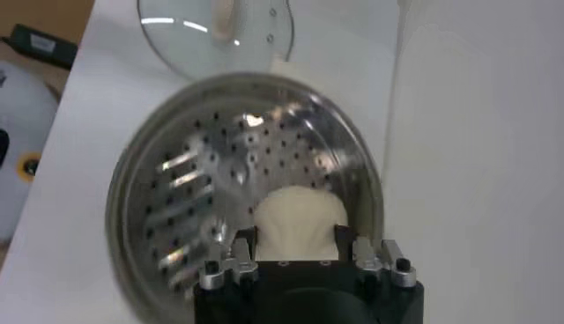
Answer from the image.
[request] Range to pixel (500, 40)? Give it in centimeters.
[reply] It's roughly 44 centimeters from the lens.
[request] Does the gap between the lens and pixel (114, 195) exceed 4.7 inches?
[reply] yes
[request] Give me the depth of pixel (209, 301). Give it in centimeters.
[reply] The depth is 14 centimeters.
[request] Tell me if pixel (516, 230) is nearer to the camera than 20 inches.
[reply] yes
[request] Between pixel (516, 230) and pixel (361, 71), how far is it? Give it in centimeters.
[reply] About 39 centimeters, straight-line.
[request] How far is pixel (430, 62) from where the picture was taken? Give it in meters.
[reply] It's roughly 0.56 meters from the lens.
